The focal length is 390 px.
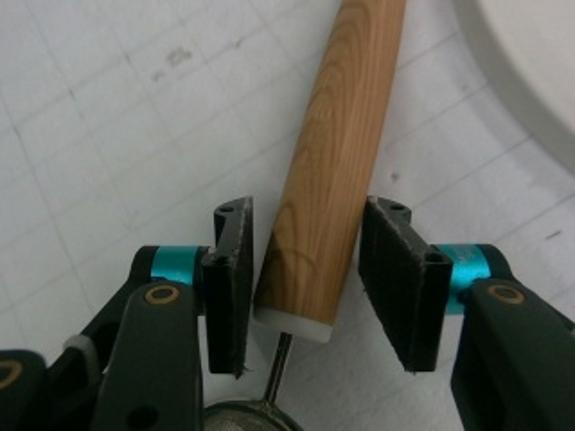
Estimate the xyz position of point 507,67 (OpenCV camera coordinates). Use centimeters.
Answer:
(6.1, -4.1, 11.1)

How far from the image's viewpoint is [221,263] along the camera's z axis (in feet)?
0.223

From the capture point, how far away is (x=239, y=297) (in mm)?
73

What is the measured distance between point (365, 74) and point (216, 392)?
0.302 ft

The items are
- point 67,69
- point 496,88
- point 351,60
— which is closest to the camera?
point 351,60

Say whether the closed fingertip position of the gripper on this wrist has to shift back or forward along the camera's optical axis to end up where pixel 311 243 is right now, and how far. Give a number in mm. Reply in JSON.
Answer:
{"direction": "back", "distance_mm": 31}

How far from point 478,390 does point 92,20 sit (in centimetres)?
16.3

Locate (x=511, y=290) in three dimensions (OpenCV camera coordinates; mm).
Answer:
(38, 13, 69)

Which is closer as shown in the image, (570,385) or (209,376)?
(570,385)

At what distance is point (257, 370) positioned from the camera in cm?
11.0

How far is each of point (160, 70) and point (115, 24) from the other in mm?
28

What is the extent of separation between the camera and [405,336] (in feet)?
0.242

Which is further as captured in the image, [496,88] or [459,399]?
[496,88]

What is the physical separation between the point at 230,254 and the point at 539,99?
0.308 feet

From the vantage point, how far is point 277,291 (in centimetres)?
8.3

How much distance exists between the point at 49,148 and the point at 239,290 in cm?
10.2

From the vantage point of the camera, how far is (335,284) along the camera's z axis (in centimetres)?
8.3

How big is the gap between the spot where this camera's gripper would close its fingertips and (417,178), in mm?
39

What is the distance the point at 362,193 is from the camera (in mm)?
88

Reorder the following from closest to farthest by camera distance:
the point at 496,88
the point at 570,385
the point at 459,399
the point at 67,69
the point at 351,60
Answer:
the point at 570,385 → the point at 459,399 → the point at 351,60 → the point at 496,88 → the point at 67,69

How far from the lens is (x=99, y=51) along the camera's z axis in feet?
0.452

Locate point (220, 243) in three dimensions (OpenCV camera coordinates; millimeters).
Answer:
(-13, 5, 74)

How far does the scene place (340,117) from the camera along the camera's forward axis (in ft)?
0.289

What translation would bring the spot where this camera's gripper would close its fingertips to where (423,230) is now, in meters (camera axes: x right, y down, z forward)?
(0.035, -0.002, 0.000)

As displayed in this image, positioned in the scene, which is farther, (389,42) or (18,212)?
(18,212)

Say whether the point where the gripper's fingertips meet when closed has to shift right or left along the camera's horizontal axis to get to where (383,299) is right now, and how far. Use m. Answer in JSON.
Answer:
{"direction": "right", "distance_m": 0.017}

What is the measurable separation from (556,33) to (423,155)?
47 mm
